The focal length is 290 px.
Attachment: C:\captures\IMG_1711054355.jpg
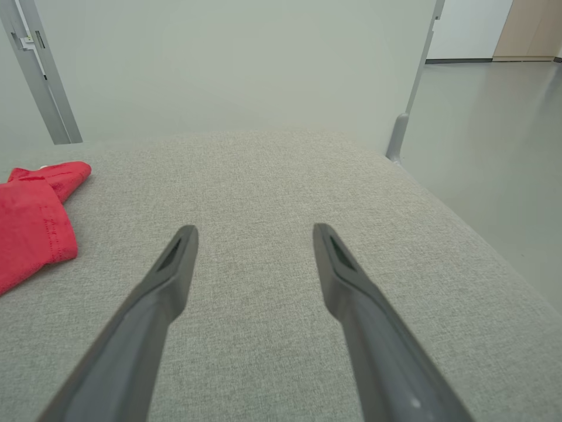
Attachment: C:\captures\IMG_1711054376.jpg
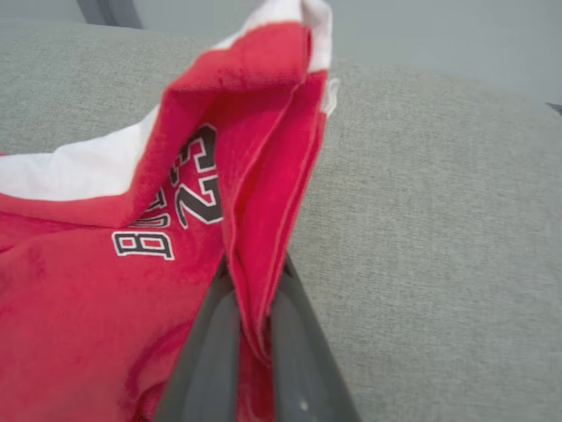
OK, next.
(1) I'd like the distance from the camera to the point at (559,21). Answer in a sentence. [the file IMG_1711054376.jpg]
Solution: The estimated depth of the point at (559,21) from the camera is 489 millimeters.
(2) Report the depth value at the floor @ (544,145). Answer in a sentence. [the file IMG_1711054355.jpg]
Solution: The floor @ (544,145) is at a depth of 1939 millimeters.
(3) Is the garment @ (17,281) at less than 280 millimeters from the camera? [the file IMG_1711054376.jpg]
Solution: yes
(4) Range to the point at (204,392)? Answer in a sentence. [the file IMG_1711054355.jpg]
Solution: The distance between the camera and the point at (204,392) comes out to 165 millimeters.
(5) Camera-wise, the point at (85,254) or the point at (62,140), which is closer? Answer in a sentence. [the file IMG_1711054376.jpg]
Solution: Between the point at (85,254) and the point at (62,140), the lens is nearest to the point at (85,254).
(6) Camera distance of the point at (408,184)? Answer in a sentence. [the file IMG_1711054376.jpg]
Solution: The picture puts the point at (408,184) at a depth of 192 millimeters.
